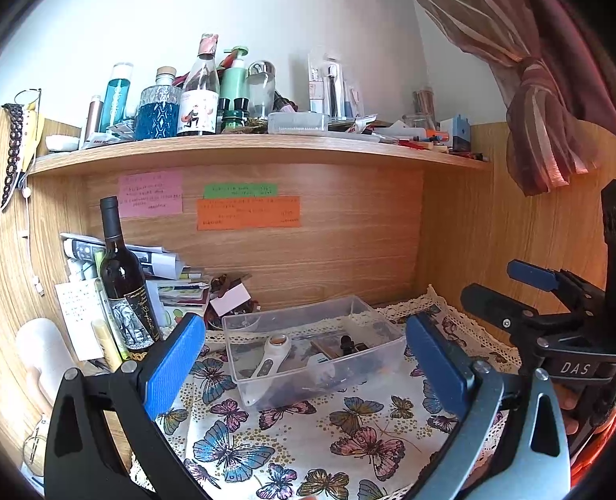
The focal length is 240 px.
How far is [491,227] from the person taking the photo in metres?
0.361

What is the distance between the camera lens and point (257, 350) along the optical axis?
0.404 meters

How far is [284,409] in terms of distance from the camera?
27.8 cm

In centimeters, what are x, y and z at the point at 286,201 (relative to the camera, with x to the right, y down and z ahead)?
(-4.4, -9.7, 47.6)

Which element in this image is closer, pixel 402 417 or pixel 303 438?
pixel 303 438

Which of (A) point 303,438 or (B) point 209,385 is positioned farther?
(B) point 209,385

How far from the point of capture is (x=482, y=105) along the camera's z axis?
35.5 centimetres

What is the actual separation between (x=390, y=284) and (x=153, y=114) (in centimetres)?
60.9

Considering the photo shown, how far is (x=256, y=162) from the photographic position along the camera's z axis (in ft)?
1.345

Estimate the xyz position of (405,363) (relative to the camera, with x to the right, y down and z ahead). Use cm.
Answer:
(16.9, 19.7, 36.3)

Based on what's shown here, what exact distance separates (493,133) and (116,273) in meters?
0.650

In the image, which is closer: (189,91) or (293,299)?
(189,91)

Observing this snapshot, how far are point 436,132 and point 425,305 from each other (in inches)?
15.27

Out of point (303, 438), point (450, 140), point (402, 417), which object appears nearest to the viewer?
point (303, 438)

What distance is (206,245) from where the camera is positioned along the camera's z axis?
0.456 meters

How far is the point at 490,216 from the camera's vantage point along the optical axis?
0.362 metres

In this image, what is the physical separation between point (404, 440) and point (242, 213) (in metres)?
0.465

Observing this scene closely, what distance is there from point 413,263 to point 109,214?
0.659 meters

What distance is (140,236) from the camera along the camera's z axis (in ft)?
1.343

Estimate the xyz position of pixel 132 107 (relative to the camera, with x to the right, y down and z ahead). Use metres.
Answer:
(-0.358, -0.291, 0.335)

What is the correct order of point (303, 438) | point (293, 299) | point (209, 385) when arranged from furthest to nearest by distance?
point (293, 299) → point (209, 385) → point (303, 438)

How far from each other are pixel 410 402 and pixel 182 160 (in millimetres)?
491

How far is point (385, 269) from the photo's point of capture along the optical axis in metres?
0.585
